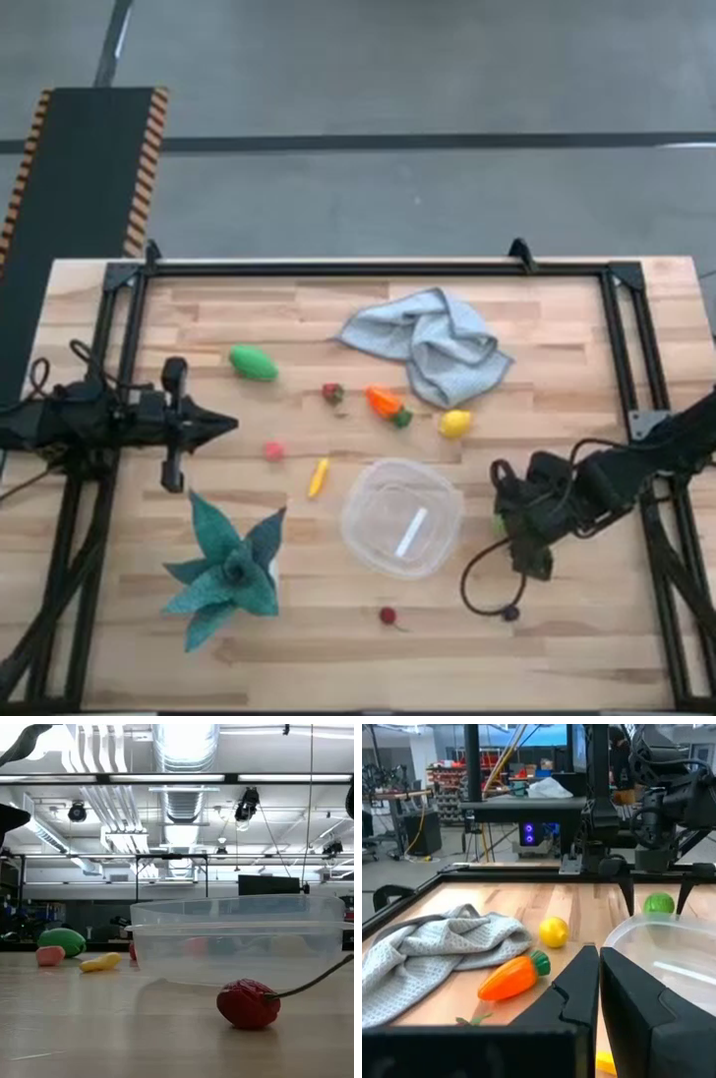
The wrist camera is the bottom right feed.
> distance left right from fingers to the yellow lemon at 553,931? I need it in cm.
Best guess: 3.4 centimetres to the left.
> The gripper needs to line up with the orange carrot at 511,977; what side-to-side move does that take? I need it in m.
That's 0.075 metres to the left.
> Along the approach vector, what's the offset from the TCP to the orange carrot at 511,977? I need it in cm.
The orange carrot at 511,977 is 21.2 centimetres ahead.
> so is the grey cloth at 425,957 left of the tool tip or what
yes
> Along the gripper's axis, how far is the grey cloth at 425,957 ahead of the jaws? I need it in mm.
278 millimetres ahead.
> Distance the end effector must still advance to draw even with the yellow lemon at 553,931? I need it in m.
About 0.317 metres along the axis.
